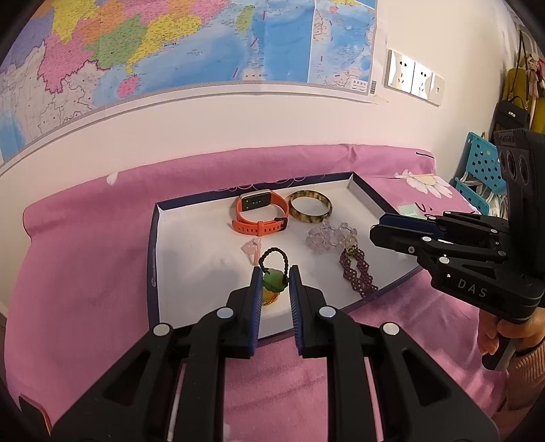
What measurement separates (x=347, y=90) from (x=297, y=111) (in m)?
0.109

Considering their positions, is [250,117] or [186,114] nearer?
[186,114]

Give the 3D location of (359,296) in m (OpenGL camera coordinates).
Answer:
(0.086, -0.078, -0.190)

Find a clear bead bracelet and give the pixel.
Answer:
(327, 235)

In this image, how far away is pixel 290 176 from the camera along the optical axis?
36.3cm

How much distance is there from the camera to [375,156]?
0.406m

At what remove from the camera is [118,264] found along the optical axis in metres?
0.195

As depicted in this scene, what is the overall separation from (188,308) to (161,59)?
0.313 m

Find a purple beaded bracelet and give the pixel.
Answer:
(358,272)

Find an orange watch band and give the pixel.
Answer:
[261, 218]

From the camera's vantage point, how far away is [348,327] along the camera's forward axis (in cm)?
6.8

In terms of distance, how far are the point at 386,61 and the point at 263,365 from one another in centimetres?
51.1

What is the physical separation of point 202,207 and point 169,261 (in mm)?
85

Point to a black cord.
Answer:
(274, 277)

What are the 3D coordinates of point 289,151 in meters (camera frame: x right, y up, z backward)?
(0.026, 0.116, -0.347)

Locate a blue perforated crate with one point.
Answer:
[484, 167]

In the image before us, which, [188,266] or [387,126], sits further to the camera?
[387,126]

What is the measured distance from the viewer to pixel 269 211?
0.275 metres

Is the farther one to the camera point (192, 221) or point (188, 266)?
point (192, 221)

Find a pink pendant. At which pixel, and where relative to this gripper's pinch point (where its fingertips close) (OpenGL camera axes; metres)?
(252, 248), offset (-0.023, 0.003, -0.096)

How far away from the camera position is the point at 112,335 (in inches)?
5.20

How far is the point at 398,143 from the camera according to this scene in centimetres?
43.3

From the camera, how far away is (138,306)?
0.163 metres
